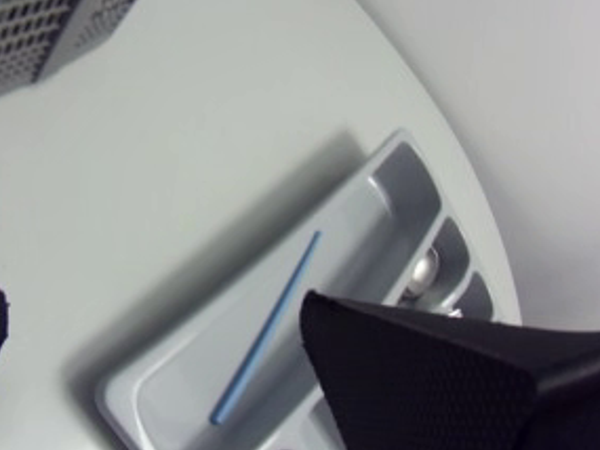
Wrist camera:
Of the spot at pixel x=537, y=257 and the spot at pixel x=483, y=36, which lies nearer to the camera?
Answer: the spot at pixel x=483, y=36
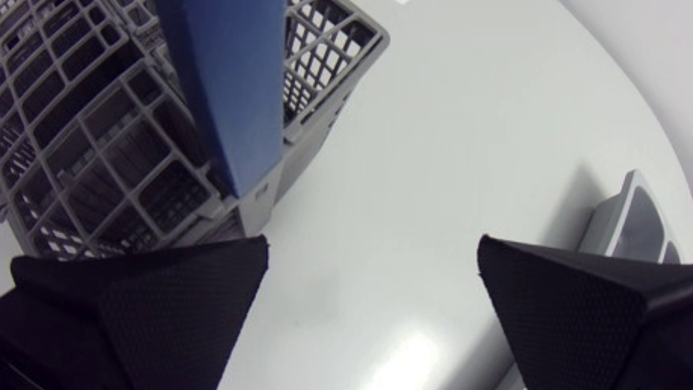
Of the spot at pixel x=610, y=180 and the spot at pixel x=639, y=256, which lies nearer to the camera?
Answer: the spot at pixel x=639, y=256
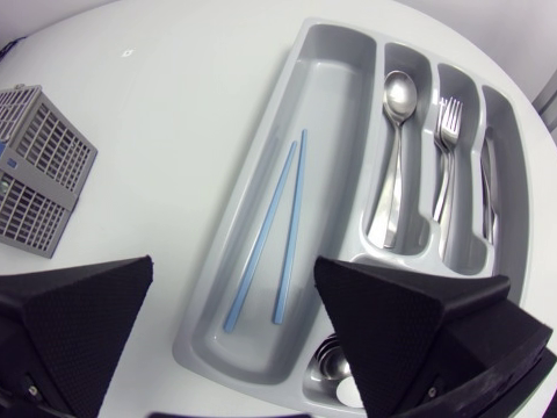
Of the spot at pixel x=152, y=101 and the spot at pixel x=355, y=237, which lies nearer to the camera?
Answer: the spot at pixel x=355, y=237
